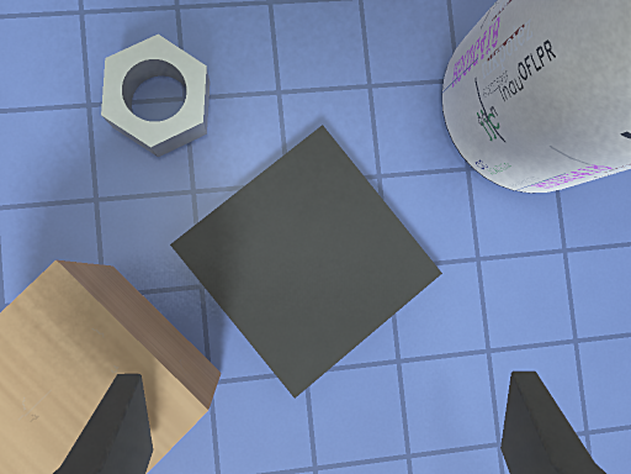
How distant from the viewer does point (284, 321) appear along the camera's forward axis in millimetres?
171

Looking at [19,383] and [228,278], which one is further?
[228,278]

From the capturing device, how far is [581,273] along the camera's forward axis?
7.26 inches

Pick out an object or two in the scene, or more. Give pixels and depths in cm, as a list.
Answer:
- tile [307, 261]: 17.3 cm
- nut [143, 68]: 16.7 cm
- block [80, 361]: 12.1 cm

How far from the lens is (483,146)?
163mm

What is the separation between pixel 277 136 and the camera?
17.8 centimetres

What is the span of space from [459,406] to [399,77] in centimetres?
9.5

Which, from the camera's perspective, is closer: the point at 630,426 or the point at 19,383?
the point at 19,383

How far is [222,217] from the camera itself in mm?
171

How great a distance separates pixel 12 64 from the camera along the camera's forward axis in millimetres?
173

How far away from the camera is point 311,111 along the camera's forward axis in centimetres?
18.0

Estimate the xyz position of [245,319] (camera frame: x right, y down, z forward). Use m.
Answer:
(-0.019, 0.022, 0.170)

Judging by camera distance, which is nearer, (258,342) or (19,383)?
(19,383)

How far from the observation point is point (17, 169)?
171 millimetres

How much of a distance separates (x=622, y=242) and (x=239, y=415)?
122 millimetres

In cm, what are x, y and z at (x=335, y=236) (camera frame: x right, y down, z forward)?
(0.6, 0.0, 17.4)

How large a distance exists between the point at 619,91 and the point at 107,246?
129 millimetres

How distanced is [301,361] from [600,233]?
0.313 feet
